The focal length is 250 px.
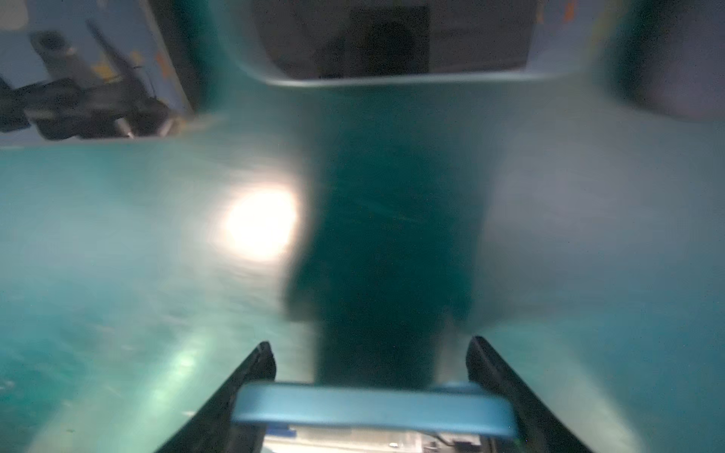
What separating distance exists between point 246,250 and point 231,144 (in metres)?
0.035

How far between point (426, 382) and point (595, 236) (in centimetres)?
8.9

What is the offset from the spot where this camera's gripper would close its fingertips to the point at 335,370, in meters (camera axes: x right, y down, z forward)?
(-0.012, 0.021, 0.024)

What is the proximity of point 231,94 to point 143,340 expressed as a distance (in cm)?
12.0

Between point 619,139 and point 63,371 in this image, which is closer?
point 619,139

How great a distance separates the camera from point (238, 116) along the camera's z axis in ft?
0.217

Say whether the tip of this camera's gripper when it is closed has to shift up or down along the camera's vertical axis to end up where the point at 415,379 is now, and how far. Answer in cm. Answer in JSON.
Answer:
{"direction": "down", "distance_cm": 2.4}

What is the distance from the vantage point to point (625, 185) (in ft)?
0.223

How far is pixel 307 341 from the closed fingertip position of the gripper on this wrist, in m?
0.028

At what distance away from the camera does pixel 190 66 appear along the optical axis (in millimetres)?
59

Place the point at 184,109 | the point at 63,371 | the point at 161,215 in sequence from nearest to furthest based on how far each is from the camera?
the point at 184,109
the point at 161,215
the point at 63,371

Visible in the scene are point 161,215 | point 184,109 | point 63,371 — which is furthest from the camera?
point 63,371

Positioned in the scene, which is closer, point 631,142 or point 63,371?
point 631,142

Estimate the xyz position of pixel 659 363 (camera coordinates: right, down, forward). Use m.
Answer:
(0.117, 0.059, 0.101)

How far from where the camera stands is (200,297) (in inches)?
3.96

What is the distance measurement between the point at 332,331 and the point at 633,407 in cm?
14.1

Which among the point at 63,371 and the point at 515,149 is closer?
the point at 515,149

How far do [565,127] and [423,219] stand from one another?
0.134 ft

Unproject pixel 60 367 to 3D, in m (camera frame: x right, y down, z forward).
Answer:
(-0.159, 0.078, 0.133)

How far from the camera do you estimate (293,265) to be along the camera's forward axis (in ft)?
0.294

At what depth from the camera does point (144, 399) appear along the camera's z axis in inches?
5.68

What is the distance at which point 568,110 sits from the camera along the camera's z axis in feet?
0.198

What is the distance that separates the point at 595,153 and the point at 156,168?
0.121 m

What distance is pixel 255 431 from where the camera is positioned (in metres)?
0.080

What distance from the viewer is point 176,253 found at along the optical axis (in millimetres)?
90

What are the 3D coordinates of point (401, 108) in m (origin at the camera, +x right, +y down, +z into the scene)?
(0.009, -0.023, 0.063)

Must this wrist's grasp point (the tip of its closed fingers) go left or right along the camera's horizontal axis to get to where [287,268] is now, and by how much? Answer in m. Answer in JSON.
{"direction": "left", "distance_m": 0.026}
